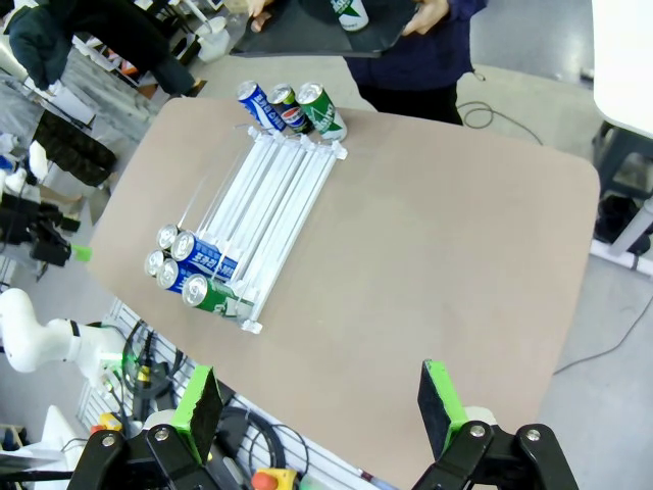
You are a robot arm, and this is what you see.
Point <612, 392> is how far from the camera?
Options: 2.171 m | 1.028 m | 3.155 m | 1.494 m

1.028 m

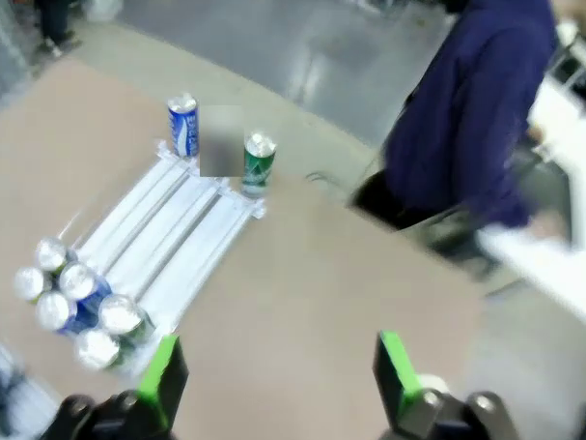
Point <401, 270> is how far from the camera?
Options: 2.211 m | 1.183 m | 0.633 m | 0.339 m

0.633 m

